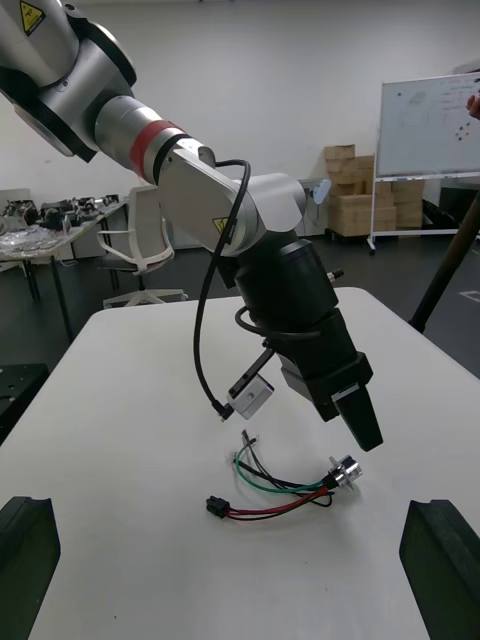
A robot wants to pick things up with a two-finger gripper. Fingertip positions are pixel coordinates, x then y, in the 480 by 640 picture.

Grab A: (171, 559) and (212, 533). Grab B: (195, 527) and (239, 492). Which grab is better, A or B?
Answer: B

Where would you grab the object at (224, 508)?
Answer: [[209, 523], [228, 498]]

